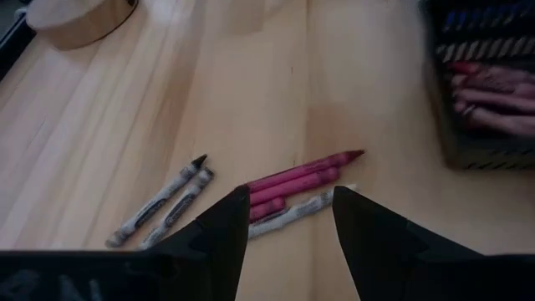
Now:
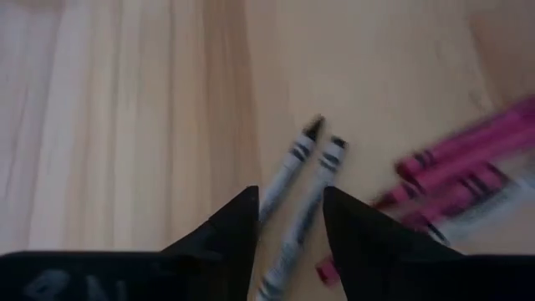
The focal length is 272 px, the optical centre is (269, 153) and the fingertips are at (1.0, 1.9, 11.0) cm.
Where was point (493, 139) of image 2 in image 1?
[286, 181]
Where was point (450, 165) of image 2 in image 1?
[259, 193]
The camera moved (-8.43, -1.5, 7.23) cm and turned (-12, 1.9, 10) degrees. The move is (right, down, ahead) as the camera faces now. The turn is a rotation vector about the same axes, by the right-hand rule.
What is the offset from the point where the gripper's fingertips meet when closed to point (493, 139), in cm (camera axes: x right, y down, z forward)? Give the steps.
Same point in image 1: (286, 181)
Lens distortion: small
With the camera's turn undone = (286, 181) rotated by (12, -1.9, -10) degrees = (277, 122)
Shift in x = 277 − 493 = -216 px
Pixels from centre = 277 − 269 = 8 px
Depth = (focal length × move right − pixels from centre × move ahead) / shift = (272 × (-8.43) − 8 × 7.23) / (-216) = (-2292.96 − 57.84) / (-216) = -2350.8 / (-216) = 10.9 cm
Right of the camera = (x − centre x) × depth / focal length = (493 − 269) × 10.9 / 272 = 9.0 cm
Down from the camera = (y − centre y) × depth / focal length = (139 − 153) × 10.9 / 272 = -0.6 cm
From the fingertips = (right, down, depth) − fingertips = (9.0, -0.6, 10.9) − (1.0, 1.9, 11.0) = (8.0, -2.5, -0.1) cm
Between the fingers? no
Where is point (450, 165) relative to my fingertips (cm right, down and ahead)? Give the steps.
Same point in image 1: (259, 193)
Lens distortion: small
With the camera's turn undone = (259, 193) rotated by (12, -1.9, -10) degrees = (252, 138)
Shift in x = 252 − 450 = -198 px
Pixels from centre = 252 − 269 = -17 px
Depth = (focal length × move right − pixels from centre × move ahead) / shift = (272 × (-8.43) − (-17) × 7.23) / (-198) = (-2292.96 − (-122.91)) / (-198) = -2170.05 / (-198) = 11.0 cm
Right of the camera = (x − centre x) × depth / focal length = (450 − 269) × 11.0 / 272 = 7.3 cm
Down from the camera = (y − centre y) × depth / focal length = (165 − 153) × 11.0 / 272 = 0.5 cm
From the fingertips = (right, down, depth) − fingertips = (7.3, 0.5, 11.0) − (1.0, 1.9, 11.0) = (6.3, -1.4, 0.0) cm
Between the fingers? no
